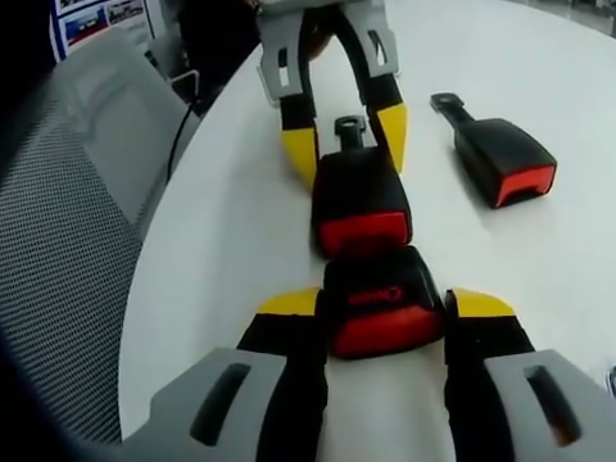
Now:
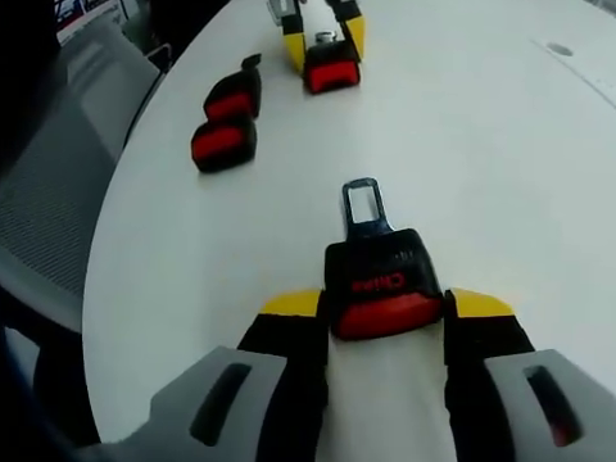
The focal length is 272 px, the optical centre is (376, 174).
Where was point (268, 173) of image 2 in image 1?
hidden
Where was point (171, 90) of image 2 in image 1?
[208, 145]
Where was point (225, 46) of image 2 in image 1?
hidden
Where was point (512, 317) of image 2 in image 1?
on the gripper
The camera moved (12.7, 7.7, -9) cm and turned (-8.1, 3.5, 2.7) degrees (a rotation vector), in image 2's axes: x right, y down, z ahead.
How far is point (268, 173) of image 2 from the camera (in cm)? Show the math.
Same point in image 1: hidden, so can't triangulate
Depth by eye ≈ 18.9 cm
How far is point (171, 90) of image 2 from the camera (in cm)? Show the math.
Same point in image 1: (208, 145)
Lens distortion: too large to triangulate
Depth by eye ≈ 32.7 cm
